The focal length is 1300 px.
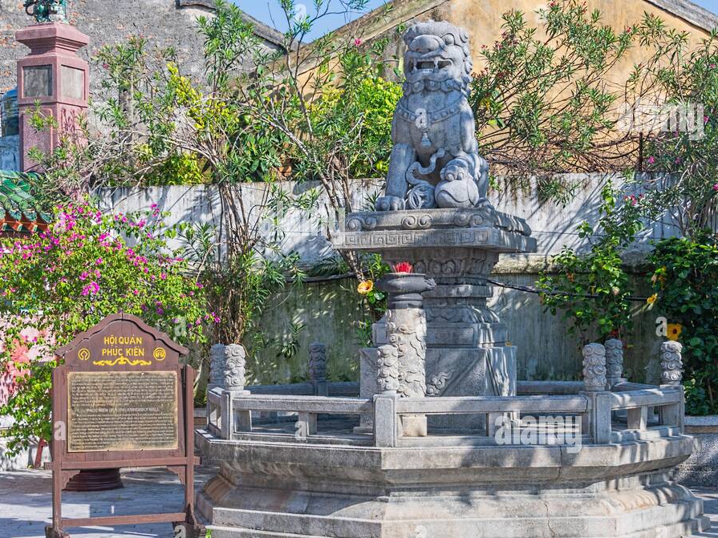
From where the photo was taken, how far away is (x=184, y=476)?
9.56 m

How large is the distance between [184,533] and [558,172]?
7.40 metres

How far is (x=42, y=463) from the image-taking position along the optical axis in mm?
14326

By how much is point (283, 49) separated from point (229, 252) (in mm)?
3780

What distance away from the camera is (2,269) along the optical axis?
12.9m

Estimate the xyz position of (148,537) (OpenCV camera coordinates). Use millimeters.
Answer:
(-1603, 2043, 9819)

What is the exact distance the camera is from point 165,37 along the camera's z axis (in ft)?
73.3

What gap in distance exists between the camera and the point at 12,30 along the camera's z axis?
22.1 metres

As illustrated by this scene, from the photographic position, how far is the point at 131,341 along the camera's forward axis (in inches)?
375

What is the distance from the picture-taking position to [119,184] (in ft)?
52.1

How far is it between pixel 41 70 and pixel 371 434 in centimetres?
857

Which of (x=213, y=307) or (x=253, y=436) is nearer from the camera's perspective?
(x=253, y=436)

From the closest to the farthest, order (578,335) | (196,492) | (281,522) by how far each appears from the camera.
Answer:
(281,522)
(196,492)
(578,335)

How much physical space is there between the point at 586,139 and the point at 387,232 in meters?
6.61

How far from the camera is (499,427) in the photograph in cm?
942

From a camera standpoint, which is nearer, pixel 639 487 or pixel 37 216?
pixel 639 487

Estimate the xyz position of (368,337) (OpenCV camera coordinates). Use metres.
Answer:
(0.11, 0.77, 14.64)

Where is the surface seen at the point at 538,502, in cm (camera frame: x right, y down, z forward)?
(127, 165, 925)

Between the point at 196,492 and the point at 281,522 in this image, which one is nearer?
the point at 281,522

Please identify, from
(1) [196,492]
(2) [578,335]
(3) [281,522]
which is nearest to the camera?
(3) [281,522]

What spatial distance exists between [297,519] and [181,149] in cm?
751

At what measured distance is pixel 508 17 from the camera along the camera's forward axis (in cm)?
1625

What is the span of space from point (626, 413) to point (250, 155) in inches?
273
